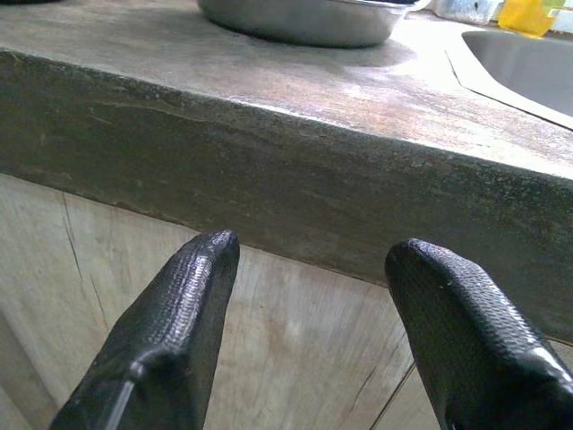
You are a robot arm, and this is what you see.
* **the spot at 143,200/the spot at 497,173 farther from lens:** The spot at 143,200
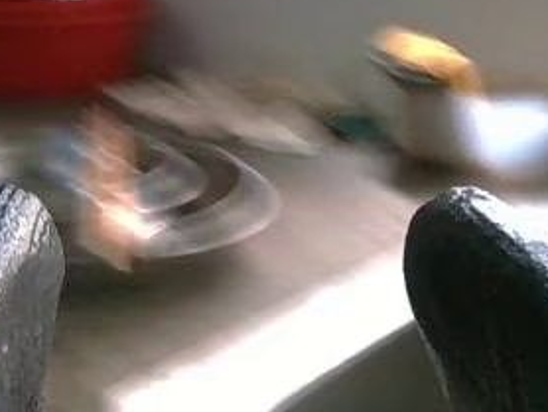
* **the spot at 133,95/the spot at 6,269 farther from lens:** The spot at 133,95
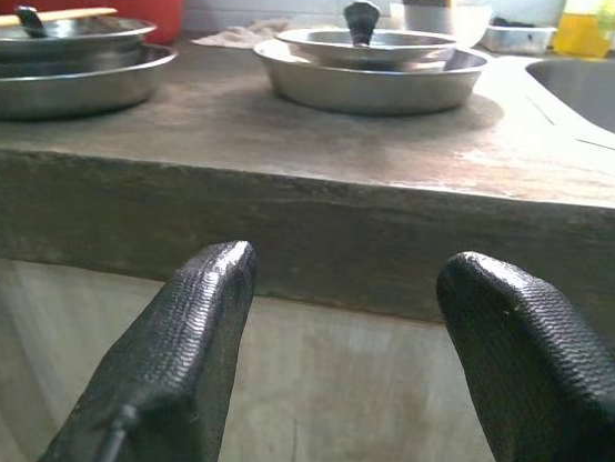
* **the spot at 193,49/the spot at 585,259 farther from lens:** The spot at 193,49
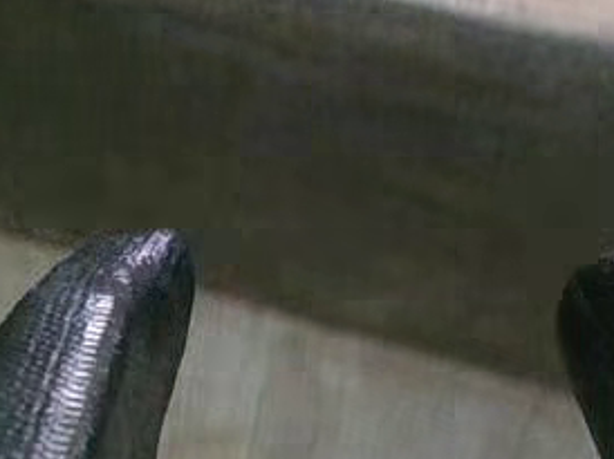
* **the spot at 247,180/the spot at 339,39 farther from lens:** The spot at 247,180
